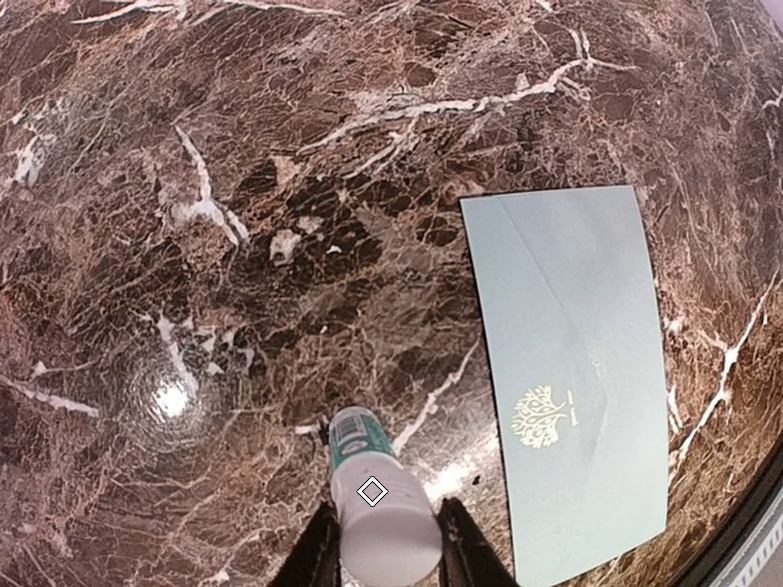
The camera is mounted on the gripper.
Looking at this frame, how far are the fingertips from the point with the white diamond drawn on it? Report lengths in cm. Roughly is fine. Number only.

1

